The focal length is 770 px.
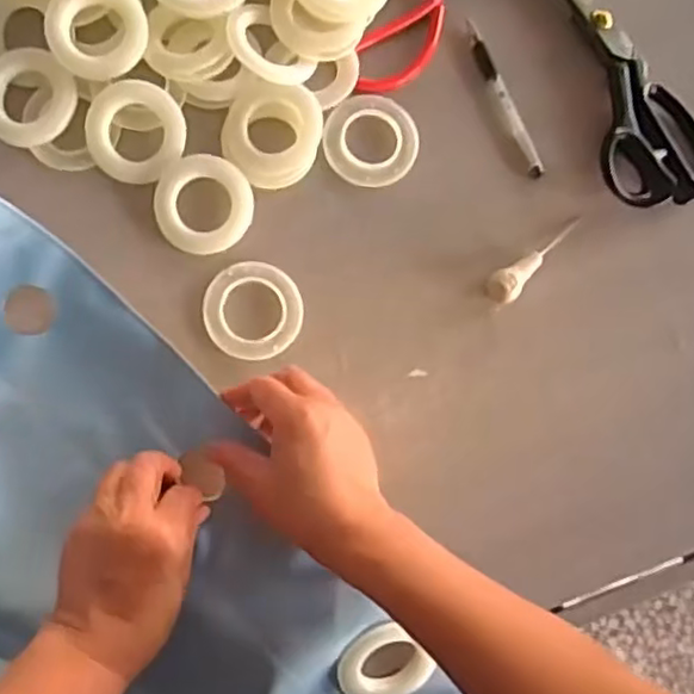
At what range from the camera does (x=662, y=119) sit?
1.963 feet

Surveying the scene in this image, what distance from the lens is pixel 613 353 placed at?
59.4 cm

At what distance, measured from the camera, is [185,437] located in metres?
0.52

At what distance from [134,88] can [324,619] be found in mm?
387

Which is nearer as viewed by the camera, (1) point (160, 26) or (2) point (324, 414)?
(2) point (324, 414)

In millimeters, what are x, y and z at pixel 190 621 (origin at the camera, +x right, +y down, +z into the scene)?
(-105, 183, 502)

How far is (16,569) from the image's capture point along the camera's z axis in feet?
1.63

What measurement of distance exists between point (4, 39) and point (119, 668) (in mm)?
452

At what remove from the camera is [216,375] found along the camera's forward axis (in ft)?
1.75

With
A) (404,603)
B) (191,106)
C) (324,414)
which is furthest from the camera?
(191,106)

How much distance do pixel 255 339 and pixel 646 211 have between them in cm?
31.1

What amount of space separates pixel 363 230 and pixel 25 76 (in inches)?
10.58

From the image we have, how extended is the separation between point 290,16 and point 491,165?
0.611ft

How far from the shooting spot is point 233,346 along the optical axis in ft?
1.77

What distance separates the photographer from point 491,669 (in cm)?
38.8

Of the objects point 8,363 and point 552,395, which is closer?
point 8,363

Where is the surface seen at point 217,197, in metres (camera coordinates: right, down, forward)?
(-0.094, -0.108, 0.549)

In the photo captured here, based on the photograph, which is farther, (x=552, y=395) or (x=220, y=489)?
(x=552, y=395)

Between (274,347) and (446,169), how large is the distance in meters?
0.19

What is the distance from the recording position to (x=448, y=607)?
40.2 centimetres

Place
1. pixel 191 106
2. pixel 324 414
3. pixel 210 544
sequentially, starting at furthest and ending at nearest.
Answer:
pixel 191 106 > pixel 210 544 > pixel 324 414

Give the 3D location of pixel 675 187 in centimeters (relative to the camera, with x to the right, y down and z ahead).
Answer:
(24.3, -11.8, 59.7)

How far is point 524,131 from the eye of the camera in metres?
0.60
